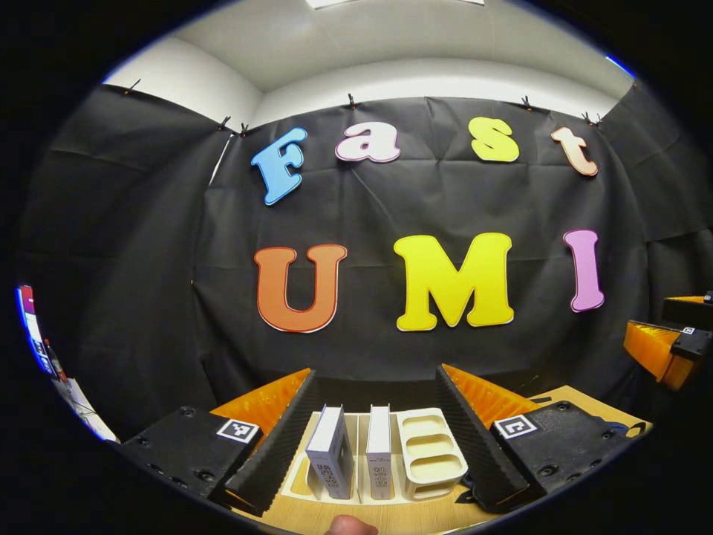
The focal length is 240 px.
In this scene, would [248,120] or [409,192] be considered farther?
[248,120]

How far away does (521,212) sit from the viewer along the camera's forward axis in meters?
0.587

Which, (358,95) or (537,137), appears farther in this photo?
(358,95)

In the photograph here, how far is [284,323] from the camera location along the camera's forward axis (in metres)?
0.726

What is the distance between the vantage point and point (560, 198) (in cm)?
51.8

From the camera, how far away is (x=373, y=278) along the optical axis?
687mm

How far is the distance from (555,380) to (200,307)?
127.1 centimetres

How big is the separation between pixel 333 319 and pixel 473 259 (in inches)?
18.16

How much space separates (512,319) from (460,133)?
754 mm

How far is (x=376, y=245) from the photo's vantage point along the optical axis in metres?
0.703

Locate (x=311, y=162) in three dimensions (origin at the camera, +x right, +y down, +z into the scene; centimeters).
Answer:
(-17.5, -44.7, 79.7)

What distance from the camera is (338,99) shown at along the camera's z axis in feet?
2.755

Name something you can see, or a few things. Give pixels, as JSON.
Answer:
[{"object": "cream slotted bookshelf rack", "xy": [425, 453]}]

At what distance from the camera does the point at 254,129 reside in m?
0.863

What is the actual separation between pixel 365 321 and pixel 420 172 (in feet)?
1.859

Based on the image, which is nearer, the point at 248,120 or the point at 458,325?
the point at 458,325

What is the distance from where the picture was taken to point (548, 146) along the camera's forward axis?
533 mm

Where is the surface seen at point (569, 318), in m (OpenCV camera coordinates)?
(0.631, 0.172, 0.473)
